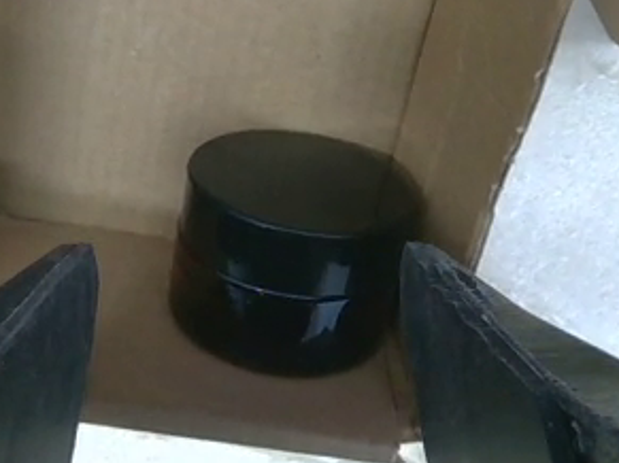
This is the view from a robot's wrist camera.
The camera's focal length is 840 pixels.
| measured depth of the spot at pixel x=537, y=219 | 20.8 centimeters. |
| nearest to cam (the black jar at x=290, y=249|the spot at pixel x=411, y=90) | The black jar at x=290, y=249. |
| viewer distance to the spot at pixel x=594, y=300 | 22.1 centimeters. |
